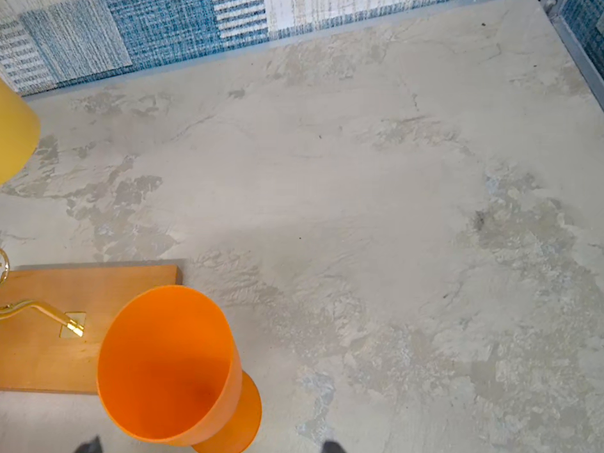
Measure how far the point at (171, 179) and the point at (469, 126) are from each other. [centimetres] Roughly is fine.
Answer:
33
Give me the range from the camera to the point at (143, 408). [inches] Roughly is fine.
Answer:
10
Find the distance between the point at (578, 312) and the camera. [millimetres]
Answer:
416
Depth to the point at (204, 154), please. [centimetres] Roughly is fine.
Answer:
52
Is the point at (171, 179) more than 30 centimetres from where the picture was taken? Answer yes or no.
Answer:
Yes
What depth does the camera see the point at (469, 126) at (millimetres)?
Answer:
513
